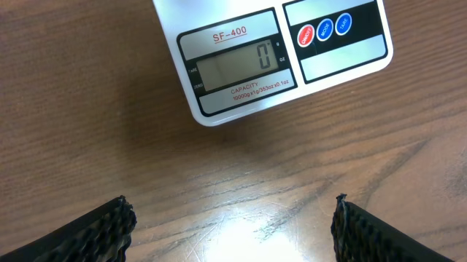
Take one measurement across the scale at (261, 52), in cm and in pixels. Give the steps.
Actual size ≈ 15.1 cm
Edges: (174, 62), (388, 62)
Size in pixels = 388 − 174 = 214 px
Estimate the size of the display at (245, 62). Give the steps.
Actual size ≈ 5.1 cm
Edges: (200, 77), (274, 53)
Size in pixels = √((274 − 200)² + (77 − 53)²) = 78 px
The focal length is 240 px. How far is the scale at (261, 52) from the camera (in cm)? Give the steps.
Depth = focal length × actual size / size in pixels = 240 × 15.1 / 214 = 16.9 cm
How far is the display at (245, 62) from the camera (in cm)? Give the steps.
Depth = focal length × actual size / size in pixels = 240 × 5.1 / 78 = 15.7 cm
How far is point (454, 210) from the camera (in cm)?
18.6
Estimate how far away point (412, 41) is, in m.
0.188
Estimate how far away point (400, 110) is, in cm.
18.5
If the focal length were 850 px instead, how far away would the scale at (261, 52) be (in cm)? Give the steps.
Depth = focal length × actual size / size in pixels = 850 × 15.1 / 214 = 60.0 cm
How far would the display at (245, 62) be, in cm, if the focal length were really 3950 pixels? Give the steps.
Depth = focal length × actual size / size in pixels = 3950 × 5.1 / 78 = 258.3 cm
